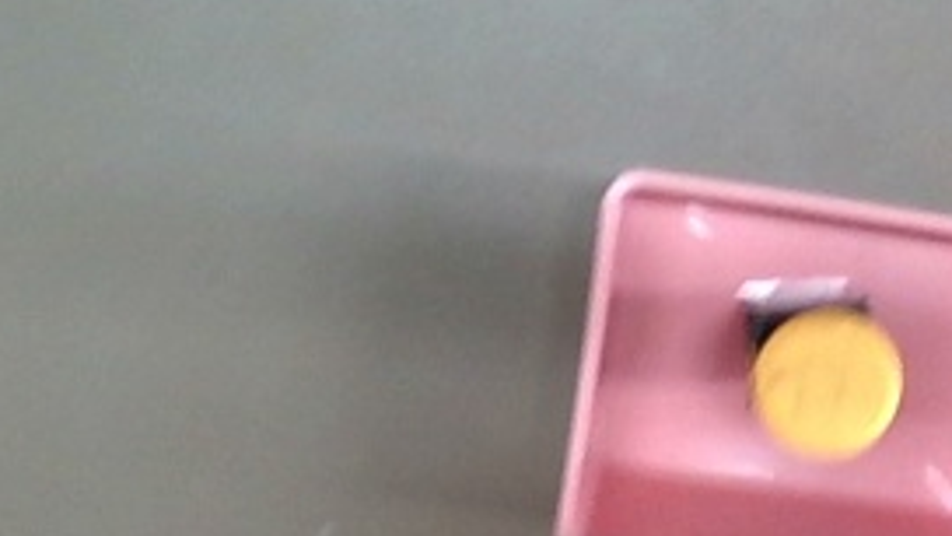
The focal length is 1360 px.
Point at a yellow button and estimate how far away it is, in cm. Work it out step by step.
Position in the image: (824, 376)
Opposite edges: (754, 383), (901, 383)
Span in the image = 901 - 754 = 147 px
Physical span ≈ 3.9 cm
Distance from the camera = focal length * physical span / span in the image = 1360 * 3.9 / 147 = 36.1 cm
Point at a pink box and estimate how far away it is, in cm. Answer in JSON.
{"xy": [950, 520], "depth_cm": 44.5}
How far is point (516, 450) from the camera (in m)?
0.45
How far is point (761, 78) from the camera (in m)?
0.43
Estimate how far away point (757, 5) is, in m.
0.42
